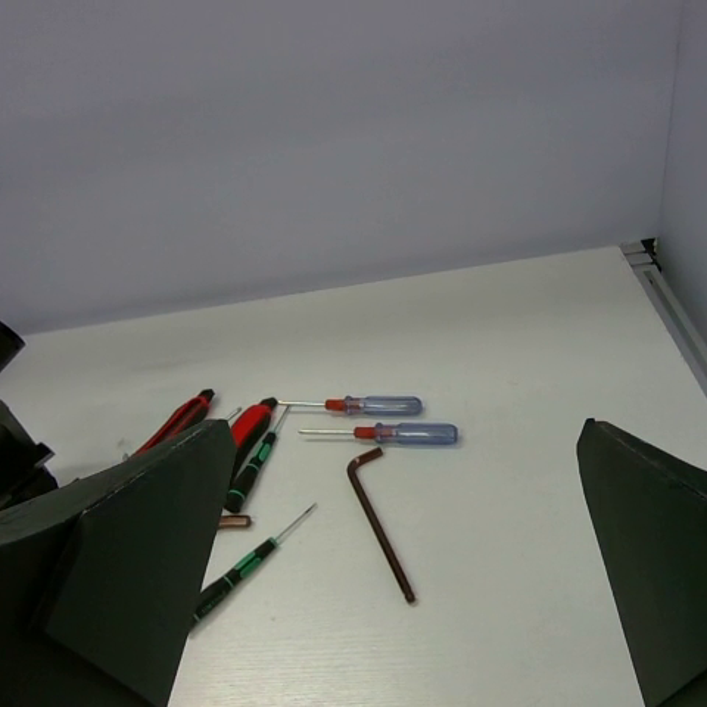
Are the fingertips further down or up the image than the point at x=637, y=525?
Up.
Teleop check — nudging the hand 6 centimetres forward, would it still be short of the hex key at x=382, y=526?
Yes.
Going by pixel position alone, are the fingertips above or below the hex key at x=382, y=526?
Above.
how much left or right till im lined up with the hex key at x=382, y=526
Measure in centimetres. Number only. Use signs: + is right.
-1.8
